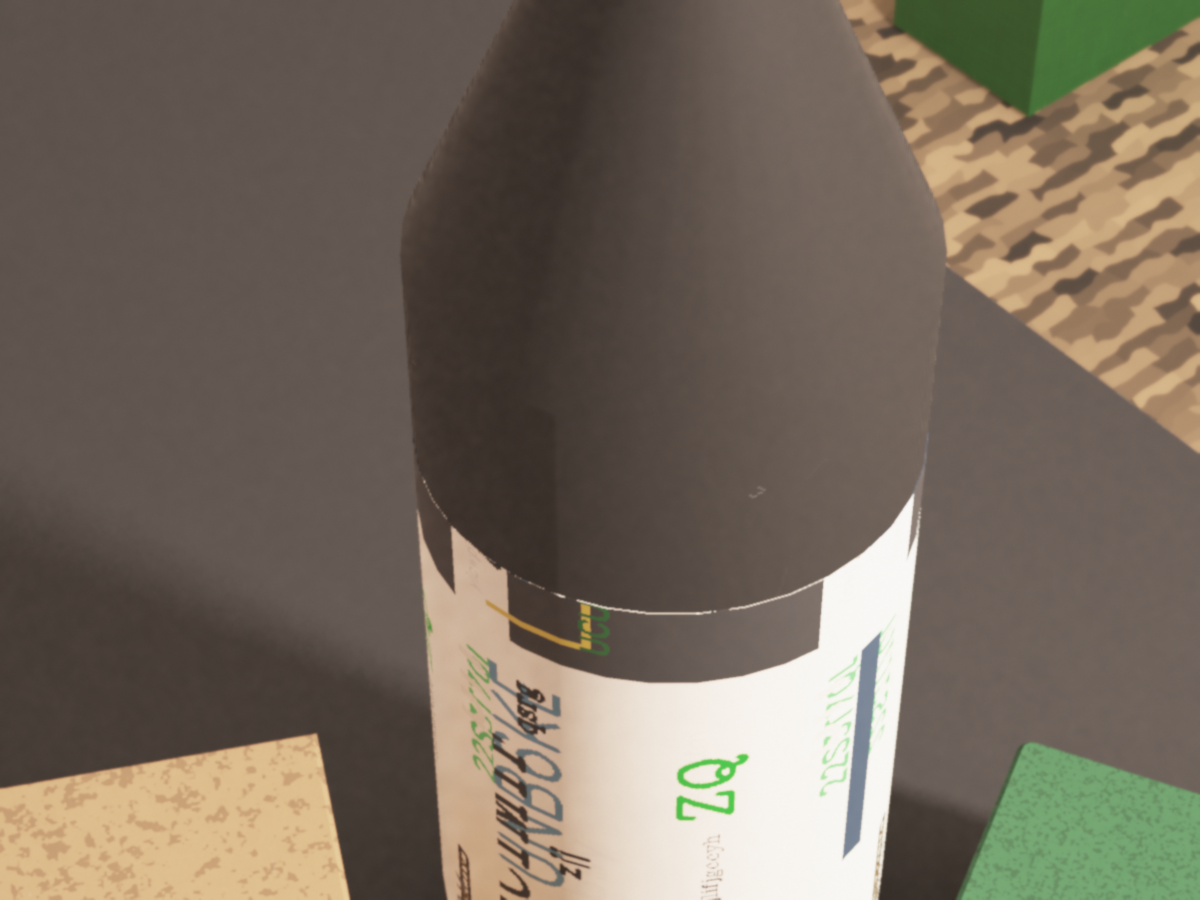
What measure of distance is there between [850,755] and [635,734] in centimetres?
4.0

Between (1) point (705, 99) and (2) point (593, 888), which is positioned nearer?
(1) point (705, 99)

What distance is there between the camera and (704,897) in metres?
0.461

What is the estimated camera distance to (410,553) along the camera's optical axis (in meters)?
0.621

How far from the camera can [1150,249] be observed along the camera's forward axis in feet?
5.793

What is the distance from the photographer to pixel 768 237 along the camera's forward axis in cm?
37.8

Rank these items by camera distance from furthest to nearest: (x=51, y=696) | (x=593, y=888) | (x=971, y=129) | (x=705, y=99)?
(x=971, y=129), (x=51, y=696), (x=593, y=888), (x=705, y=99)

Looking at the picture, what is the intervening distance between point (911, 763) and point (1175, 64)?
1375mm

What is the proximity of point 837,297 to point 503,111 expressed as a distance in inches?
1.95

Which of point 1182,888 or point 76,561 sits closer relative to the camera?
point 1182,888

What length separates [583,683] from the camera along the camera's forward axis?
42.6cm

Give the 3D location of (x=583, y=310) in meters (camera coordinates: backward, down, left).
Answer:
(-0.382, -0.018, 0.002)

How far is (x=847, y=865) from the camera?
1.566ft

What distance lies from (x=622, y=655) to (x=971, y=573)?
0.211m

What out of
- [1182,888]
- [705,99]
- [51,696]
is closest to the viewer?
[705,99]

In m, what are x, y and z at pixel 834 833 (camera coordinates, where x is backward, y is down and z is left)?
(-0.466, 0.060, -0.037)

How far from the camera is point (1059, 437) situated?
0.644m

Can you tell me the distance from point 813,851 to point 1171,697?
0.503 ft

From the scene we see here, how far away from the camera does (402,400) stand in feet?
2.142

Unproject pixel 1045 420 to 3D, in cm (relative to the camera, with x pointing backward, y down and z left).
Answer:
(-64.8, -0.6, -9.7)

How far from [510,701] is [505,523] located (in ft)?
0.128

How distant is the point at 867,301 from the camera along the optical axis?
1.278ft
